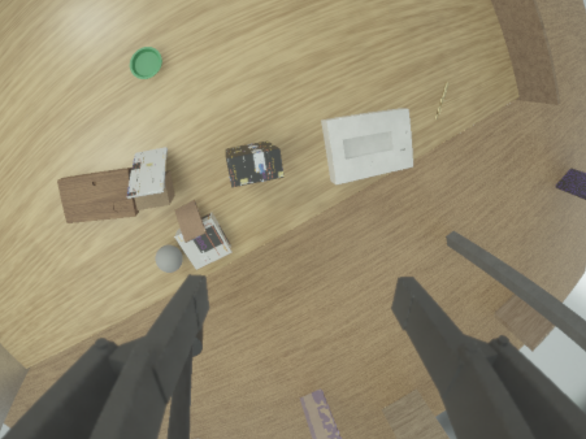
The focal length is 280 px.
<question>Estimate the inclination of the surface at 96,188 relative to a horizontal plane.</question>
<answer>about 2 deg</answer>
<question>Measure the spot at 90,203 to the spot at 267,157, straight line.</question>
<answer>about 0.363 metres</answer>
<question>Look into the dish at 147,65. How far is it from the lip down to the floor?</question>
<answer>about 0.011 metres</answer>
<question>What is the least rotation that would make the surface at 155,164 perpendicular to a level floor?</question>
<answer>about 34 deg</answer>
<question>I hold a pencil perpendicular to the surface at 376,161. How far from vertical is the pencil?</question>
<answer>about 1 deg</answer>
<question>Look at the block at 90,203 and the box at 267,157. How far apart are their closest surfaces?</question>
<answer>about 0.187 metres</answer>
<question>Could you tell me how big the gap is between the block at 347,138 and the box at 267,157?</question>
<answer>about 0.112 metres</answer>
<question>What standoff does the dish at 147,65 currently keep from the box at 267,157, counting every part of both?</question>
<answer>about 0.193 metres</answer>
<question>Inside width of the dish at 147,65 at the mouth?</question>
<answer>about 0.054 metres</answer>
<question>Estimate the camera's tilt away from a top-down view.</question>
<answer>about 25 deg</answer>
